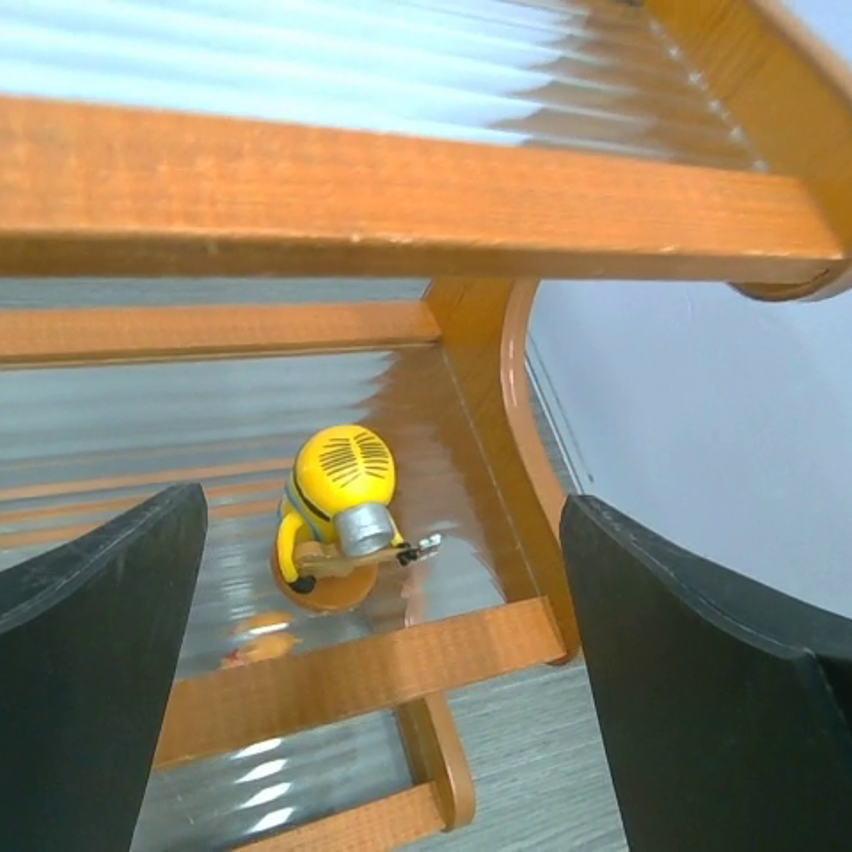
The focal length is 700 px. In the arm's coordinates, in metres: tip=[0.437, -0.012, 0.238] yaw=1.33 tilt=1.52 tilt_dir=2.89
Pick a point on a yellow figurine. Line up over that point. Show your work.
Yellow figurine: pixel (339, 515)
Where the gripper would land: (330, 587)
Offset right in the picture ≈ -0.004 m
Offset up in the picture ≈ 0.010 m
Picture right, in the arm's axes = (cos(yaw), sin(yaw)) = (cos(1.33), sin(1.33)) = (0.238, 0.971)
Picture up, in the arm's axes = (-sin(yaw), cos(yaw)) = (-0.971, 0.238)
Move = offset right × picture right + offset up × picture up = -0.004 × (0.238, 0.971) + 0.010 × (-0.971, 0.238) = (-0.011, -0.002) m
Target = tip + move = (0.437, -0.012) + (-0.011, -0.002) = (0.426, -0.014) m
Length of the move = √((-0.011)² + (-0.002)²) = 0.011 m
Lined up to begin with (within 0.02 m)? 0.011 < 0.02, so yes
